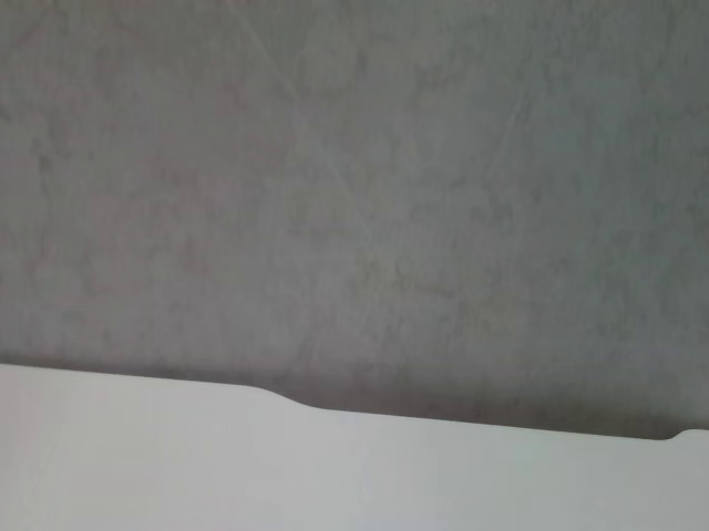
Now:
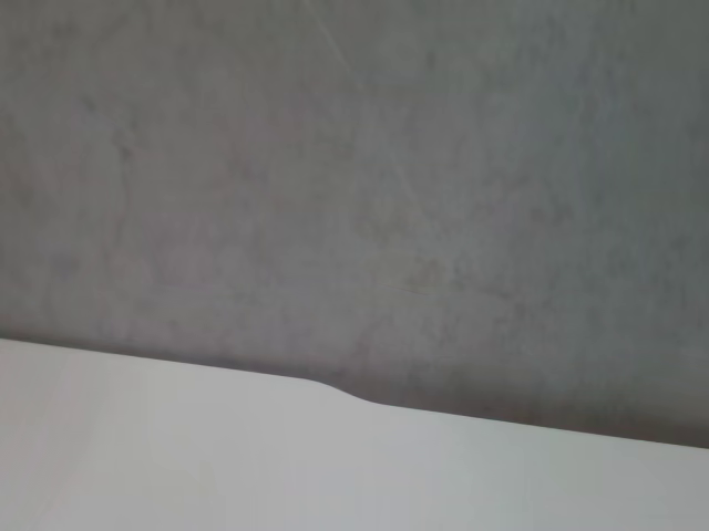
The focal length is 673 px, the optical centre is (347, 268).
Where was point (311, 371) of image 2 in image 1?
[253, 376]
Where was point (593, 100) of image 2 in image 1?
[527, 96]
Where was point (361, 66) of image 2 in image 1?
[289, 67]
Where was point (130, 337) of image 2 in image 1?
[62, 350]
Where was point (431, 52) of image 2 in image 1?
[360, 51]
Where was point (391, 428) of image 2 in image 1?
[332, 433]
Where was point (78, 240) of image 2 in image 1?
[0, 253]
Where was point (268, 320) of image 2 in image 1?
[206, 327]
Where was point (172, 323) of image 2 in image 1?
[105, 334]
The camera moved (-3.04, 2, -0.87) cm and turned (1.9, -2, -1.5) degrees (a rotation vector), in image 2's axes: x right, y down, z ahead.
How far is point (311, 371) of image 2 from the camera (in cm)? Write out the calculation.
In image 1: (253, 376)
Lens distortion: small
Without the rotation = (253, 376) rotated by (-1.9, 2, 1.5) degrees = (273, 396)
Disparity in x = 273 - 311 = -38 px
Pixels from centre = 273 - 347 = -74 px
Depth = (focal length × move right - pixels from centre × move ahead) / disparity = (673 × (-3.04) - (-74) × (-0.87)) / (-38) = (-2045.92 - 64.38) / (-38) = -2110.3 / (-38) = 55.5 cm
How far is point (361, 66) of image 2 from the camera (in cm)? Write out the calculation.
In image 1: (289, 67)
Lens distortion: small
Without the rotation = (289, 67) rotated by (-1.9, 2, 1.5) degrees = (318, 90)
Disparity in x = 318 - 361 = -43 px
Pixels from centre = 318 - 347 = -29 px
Depth = (focal length × move right - pixels from centre × move ahead) / disparity = (673 × (-3.04) - (-29) × (-0.87)) / (-43) = (-2045.92 - 25.23) / (-43) = -2071.15 / (-43) = 48.2 cm
